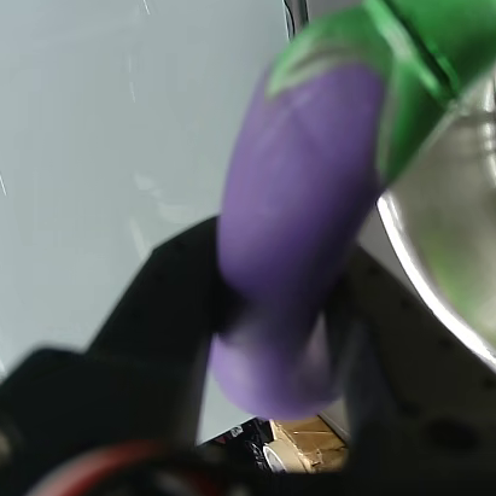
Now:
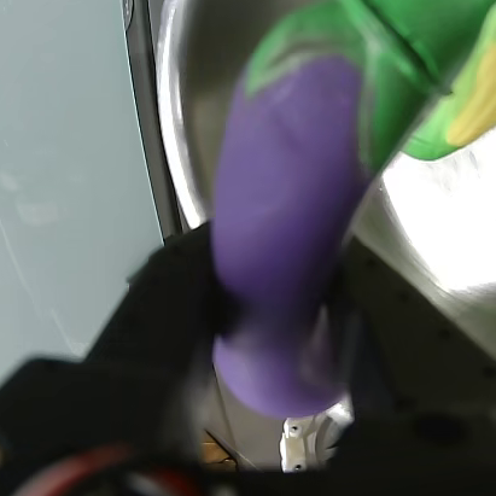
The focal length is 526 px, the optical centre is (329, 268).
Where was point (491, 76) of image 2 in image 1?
out of view
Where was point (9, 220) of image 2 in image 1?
[180, 210]
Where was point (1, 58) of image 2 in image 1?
[179, 68]
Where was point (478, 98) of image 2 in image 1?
out of view
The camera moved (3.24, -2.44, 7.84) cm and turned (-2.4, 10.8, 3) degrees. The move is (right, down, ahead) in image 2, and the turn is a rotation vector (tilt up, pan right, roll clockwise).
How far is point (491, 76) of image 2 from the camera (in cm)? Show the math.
Same point in image 1: out of view, so can't triangulate
Estimated depth: about 16.0 cm
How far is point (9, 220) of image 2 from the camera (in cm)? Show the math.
Same point in image 1: (180, 210)
Lens distortion: too large to triangulate
Estimated depth: about 35.0 cm
